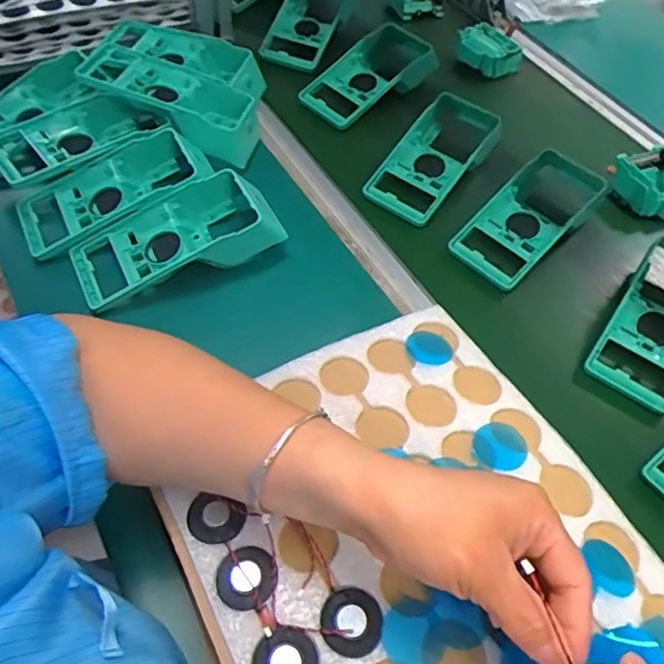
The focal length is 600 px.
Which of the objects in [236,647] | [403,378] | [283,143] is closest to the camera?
[236,647]

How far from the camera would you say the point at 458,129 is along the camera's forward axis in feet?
2.477

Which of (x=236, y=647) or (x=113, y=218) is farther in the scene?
(x=113, y=218)

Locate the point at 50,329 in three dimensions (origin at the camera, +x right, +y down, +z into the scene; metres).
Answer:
(-0.158, -0.001, 0.335)

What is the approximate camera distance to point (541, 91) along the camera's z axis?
33.60 inches

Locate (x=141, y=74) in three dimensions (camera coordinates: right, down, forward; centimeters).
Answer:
(-20.8, -28.1, 65.2)

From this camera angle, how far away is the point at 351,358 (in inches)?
17.05

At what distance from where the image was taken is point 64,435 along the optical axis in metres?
0.317

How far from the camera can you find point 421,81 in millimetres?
795

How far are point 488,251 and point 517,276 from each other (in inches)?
1.98

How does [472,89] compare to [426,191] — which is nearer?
[426,191]

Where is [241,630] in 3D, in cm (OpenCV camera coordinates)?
(-4.8, 15.7, 31.6)

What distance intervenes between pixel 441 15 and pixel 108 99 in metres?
0.583

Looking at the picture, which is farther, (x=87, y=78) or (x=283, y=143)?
(x=283, y=143)

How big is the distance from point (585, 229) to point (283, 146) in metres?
0.360

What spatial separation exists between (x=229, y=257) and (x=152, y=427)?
11.24 inches

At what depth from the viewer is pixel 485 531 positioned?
25.5 cm

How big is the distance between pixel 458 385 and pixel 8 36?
0.647 m

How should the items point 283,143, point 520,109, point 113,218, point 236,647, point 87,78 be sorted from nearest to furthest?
1. point 236,647
2. point 113,218
3. point 87,78
4. point 283,143
5. point 520,109

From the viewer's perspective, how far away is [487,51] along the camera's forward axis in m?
0.840

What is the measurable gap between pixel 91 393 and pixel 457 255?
0.406m

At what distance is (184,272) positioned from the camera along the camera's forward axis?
1.834 ft

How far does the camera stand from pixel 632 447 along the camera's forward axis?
51.0 centimetres
